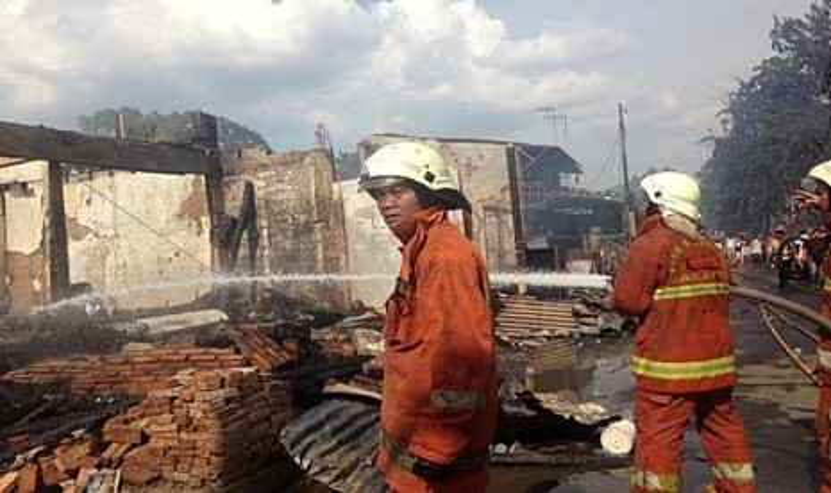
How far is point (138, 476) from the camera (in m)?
4.965
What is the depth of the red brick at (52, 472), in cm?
485.9
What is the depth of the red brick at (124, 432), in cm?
516.8
